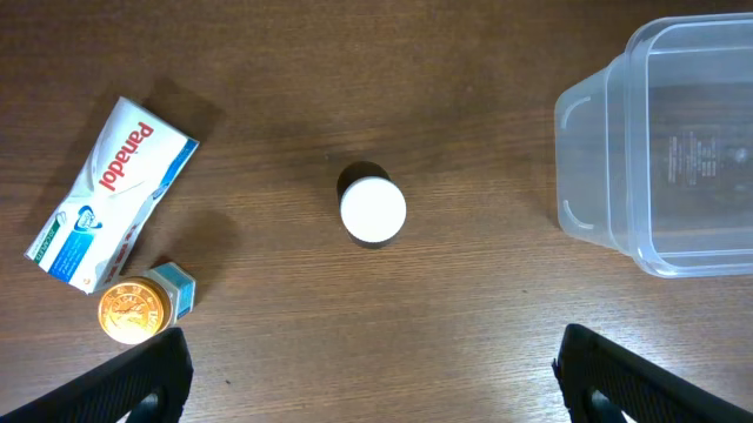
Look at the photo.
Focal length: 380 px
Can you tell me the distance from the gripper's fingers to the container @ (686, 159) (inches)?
Approximately 12.8 inches.
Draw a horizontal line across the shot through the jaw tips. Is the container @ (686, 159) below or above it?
Above.
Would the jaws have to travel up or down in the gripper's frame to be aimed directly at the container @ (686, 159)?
Down.
